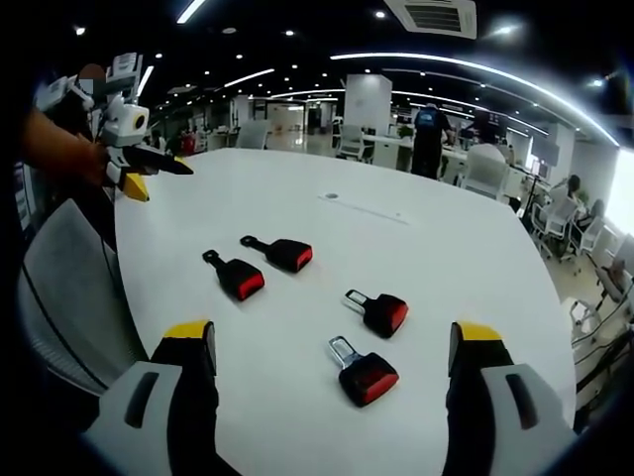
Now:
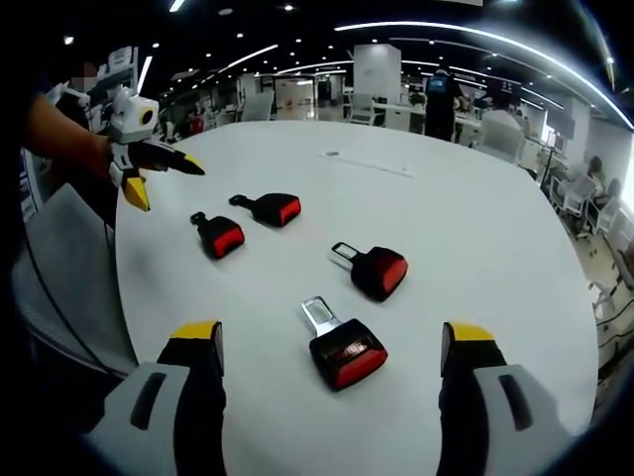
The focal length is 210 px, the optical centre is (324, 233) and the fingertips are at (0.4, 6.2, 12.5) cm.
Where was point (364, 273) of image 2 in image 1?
[375, 316]
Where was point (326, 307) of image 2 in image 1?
[348, 345]
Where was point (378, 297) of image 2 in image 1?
[386, 335]
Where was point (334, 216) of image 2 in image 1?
[341, 262]
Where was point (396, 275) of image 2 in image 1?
[400, 317]
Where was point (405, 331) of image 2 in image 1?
[409, 360]
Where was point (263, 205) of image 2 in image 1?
[277, 250]
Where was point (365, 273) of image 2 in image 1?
[376, 316]
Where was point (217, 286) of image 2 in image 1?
[243, 326]
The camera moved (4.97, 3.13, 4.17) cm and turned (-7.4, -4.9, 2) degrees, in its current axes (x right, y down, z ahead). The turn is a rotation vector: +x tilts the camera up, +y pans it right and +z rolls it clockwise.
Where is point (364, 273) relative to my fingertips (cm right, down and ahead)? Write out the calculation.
In image 1: (375, 316)
Lens distortion: too large to triangulate
Estimated depth: about 21.5 cm
Right of the camera = (x - centre x) * depth / focal length = (364 - 324) * 21.5 / 210 = 4.1 cm
Down from the camera = (y - centre y) * depth / focal length = (273 - 233) * 21.5 / 210 = 4.1 cm
Offset = (right, down, depth) - fingertips = (4.1, 4.1, 21.5) - (0.4, 6.2, 12.5) = (3.7, -2.1, 9.0) cm
Between the fingers? no
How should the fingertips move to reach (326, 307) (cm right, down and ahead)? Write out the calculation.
In image 1: (348, 345)
Lens distortion: significant, but it mostly cancels in the depth
Corrected for the turn = (348, 345) rotated by (7.4, 4.9, -2) degrees = (368, 312)
Shift in x = 368 - 326 = 42 px
Pixels from centre = 368 - 324 = 44 px
Depth = (focal length * move right - pixels from centre * move ahead) / shift = (210 * 4.97 - 44 * 4.17) / 42 = (1043.7 - 183.48) / 42 = 860.22 / 42 = 20.5 cm
Right of the camera: about 0.2 cm
Down from the camera: about 7.6 cm
Offset = (right, down, depth) - fingertips = (0.2, 7.6, 20.5) - (0.4, 6.2, 12.5) = (-0.2, 1.4, 8.0) cm
Between the fingers? no
